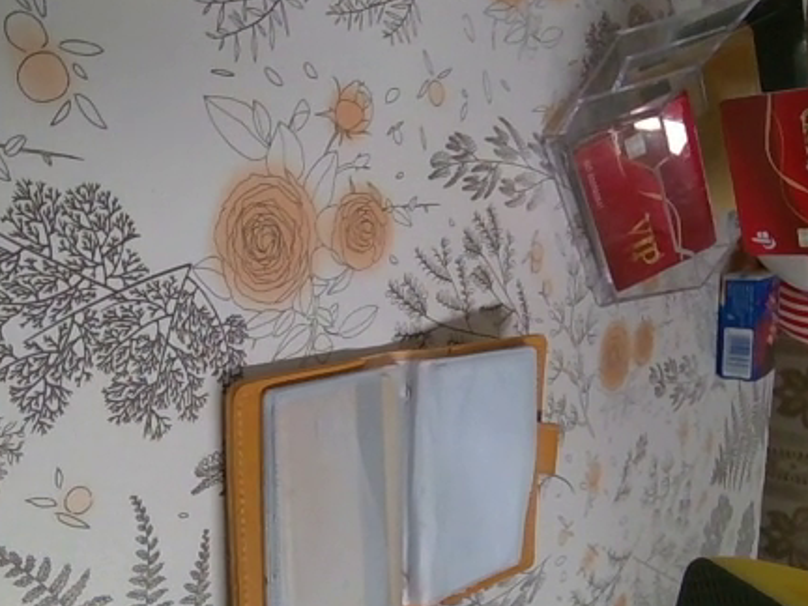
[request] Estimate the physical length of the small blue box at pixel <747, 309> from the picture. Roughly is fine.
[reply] Roughly 77 mm.
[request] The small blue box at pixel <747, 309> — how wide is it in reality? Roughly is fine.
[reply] That'd be about 40 mm.
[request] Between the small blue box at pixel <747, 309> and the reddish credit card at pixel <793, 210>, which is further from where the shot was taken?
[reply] The small blue box sits farther back.
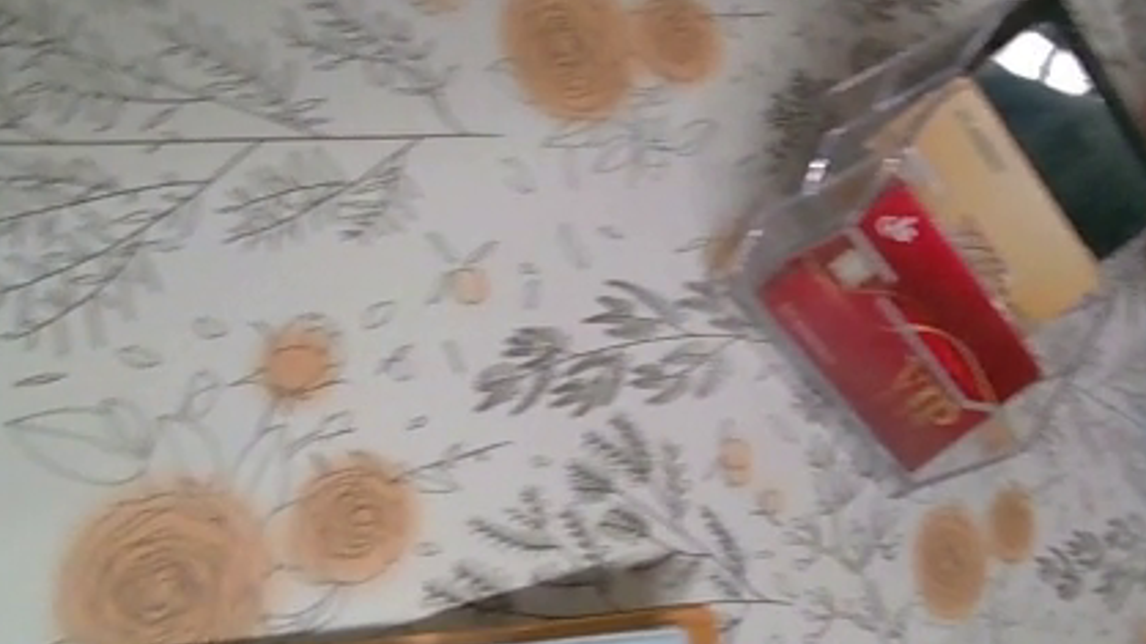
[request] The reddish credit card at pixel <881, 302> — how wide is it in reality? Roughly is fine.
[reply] That'd be about 53 mm.
